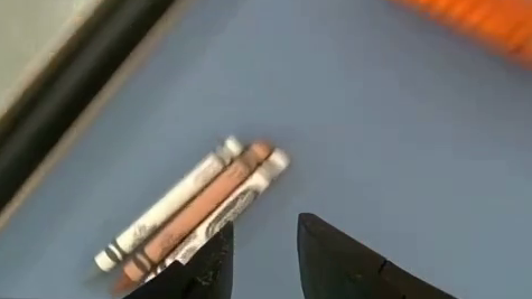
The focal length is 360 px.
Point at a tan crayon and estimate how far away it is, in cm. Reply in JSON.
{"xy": [146, 259], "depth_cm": 15.0}
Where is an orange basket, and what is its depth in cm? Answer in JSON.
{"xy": [506, 2], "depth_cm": 12.8}
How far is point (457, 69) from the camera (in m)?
0.157
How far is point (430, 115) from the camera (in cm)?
15.5
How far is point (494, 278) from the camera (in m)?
0.143
